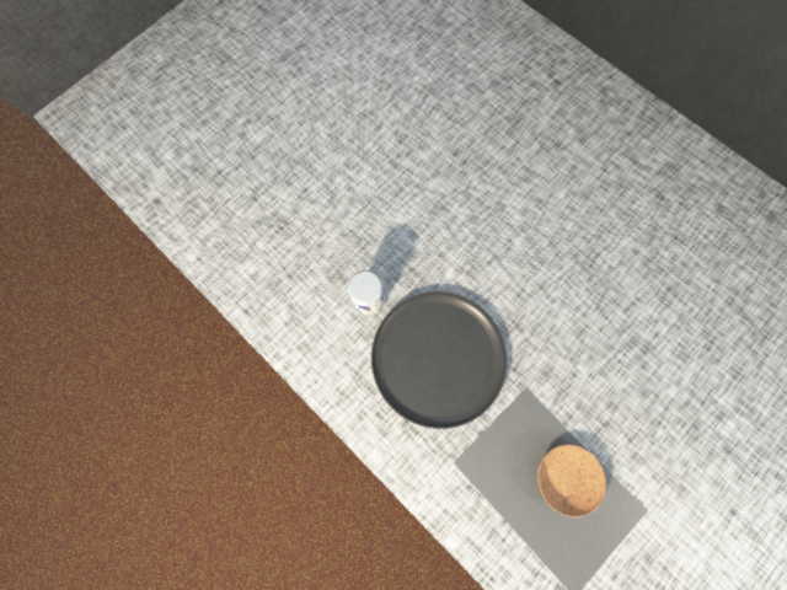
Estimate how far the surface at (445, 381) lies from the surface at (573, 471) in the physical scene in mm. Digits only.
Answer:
299
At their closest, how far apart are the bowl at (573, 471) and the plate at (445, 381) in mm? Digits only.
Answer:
132
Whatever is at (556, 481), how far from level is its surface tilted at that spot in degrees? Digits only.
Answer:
1
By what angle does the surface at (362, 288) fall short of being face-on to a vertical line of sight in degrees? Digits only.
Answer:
0
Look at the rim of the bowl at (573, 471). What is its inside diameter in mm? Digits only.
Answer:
123
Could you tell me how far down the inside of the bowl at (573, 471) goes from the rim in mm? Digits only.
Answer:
30
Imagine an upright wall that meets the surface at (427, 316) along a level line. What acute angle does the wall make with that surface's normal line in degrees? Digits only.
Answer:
0
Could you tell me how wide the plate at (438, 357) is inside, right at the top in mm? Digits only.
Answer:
272
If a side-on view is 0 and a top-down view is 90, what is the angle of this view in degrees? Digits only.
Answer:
78
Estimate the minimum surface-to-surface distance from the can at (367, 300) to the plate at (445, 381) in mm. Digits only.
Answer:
19
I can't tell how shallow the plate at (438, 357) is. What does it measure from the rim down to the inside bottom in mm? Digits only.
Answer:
17
